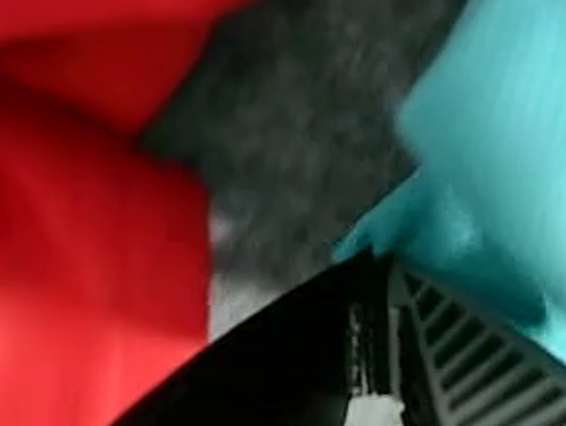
Looking at this photo, what's the depth of the spot at pixel (x=535, y=203)? Report lengths in metres.
Approximately 0.119 m.
Depth reading at the spot at pixel (x=446, y=32)? Report lengths in metres.
Approximately 0.118 m.
Give me the depth of the spot at pixel (x=177, y=375). Report lengths in metres.
Approximately 0.106 m.
Compute the depth of the spot at pixel (x=565, y=379) in camera coordinates. Report lengths in metres.
Approximately 0.100 m.
What's the z-distance of the spot at pixel (x=321, y=411) from the camera? Report lengths in metres.
Approximately 0.106 m.
Give an estimate of the distance between the spot at pixel (x=329, y=109) and the spot at pixel (x=446, y=32). Report lengths in metres.
Approximately 0.019 m.
What is the depth value of the spot at pixel (x=242, y=24)? Report lengths in metres.
Approximately 0.119 m.
I'd like the distance from the camera to the spot at pixel (x=329, y=109). Report lengths in metres.
Approximately 0.121 m.
